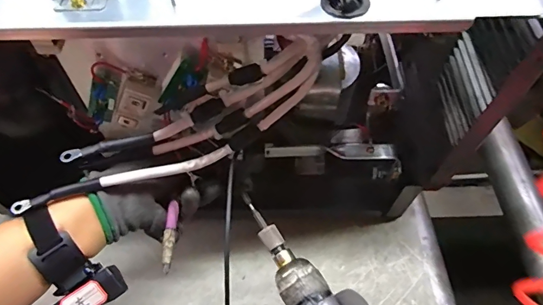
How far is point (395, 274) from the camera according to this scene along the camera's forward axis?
0.464 m

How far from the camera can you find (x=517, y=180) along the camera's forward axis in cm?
54.9

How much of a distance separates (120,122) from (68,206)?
0.113 m

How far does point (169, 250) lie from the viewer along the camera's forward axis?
34.7cm

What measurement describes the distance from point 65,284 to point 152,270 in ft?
0.413

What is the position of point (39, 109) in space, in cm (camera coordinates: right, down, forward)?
(-25.8, -4.8, 43.7)

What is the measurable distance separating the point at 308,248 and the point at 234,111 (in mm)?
206

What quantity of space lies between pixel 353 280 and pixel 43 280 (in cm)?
31.7

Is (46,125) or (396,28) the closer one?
(396,28)

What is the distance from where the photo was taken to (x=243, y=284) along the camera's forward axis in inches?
17.84

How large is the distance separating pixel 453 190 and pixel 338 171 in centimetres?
39.3

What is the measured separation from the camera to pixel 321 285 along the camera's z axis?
349 millimetres

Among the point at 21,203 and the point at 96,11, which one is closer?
the point at 96,11

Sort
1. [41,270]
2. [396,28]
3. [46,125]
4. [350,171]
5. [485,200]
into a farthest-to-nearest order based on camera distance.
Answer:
[485,200] > [350,171] > [46,125] > [41,270] > [396,28]

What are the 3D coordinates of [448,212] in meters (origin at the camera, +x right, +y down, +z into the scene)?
(0.325, 0.112, 0.769)

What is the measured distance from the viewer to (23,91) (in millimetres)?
413

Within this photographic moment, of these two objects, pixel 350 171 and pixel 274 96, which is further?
pixel 350 171

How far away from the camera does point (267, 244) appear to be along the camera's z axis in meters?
0.371

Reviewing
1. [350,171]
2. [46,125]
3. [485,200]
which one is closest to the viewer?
[46,125]

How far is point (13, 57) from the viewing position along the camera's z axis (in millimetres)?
387

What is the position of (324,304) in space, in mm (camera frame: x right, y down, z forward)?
(44, 128, 339)

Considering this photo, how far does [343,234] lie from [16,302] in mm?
344

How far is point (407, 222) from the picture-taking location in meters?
0.497
